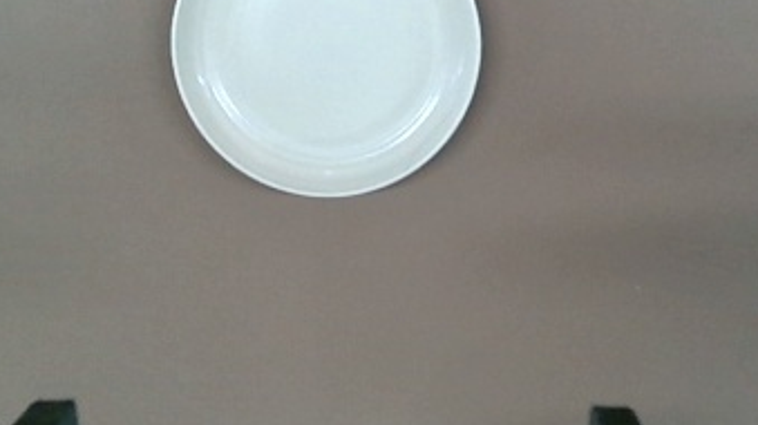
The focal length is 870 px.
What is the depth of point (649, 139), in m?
0.594
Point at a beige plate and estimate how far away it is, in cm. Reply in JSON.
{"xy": [327, 43], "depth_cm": 57.7}
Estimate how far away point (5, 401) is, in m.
0.633
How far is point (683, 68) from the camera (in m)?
0.585
